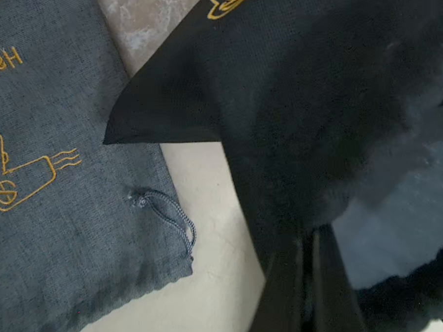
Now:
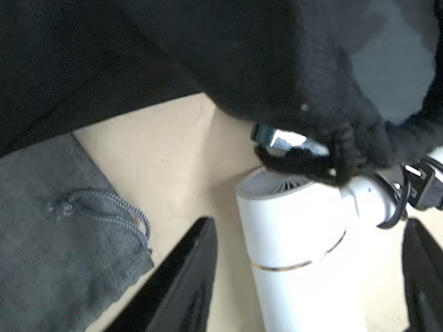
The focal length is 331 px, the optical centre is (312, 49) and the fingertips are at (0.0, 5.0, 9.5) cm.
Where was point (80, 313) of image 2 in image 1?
[130, 286]
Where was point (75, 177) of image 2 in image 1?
[153, 180]
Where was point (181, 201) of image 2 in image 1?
[223, 223]
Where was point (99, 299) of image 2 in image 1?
[146, 282]
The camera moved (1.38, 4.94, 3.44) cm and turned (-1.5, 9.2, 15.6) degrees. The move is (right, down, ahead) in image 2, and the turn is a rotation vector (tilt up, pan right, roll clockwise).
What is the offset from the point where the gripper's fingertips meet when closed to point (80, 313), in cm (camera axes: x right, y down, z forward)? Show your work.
In image 1: (130, 286)
Lens distortion: small, but non-square pixels can throw off triangulation
Depth by eye ≈ 20.6 cm
Right of the camera ≈ -14.4 cm
Down from the camera ≈ 15.4 cm
From the fingertips = (right, down, depth) - fingertips = (-14.4, 15.4, 20.6) - (0.0, 5.0, 9.5) = (-14.4, 10.4, 11.1) cm
Would the fingertips close on that exact spot? no
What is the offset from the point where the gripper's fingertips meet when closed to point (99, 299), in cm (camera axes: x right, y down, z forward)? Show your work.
In image 1: (146, 282)
Lens distortion: small, but non-square pixels can throw off triangulation
Depth by eye ≈ 20.9 cm
Right of the camera ≈ -13.4 cm
Down from the camera ≈ 14.8 cm
From the fingertips = (right, down, depth) - fingertips = (-13.4, 14.8, 20.9) - (0.0, 5.0, 9.5) = (-13.4, 9.8, 11.4) cm
Would the fingertips close on that exact spot? no
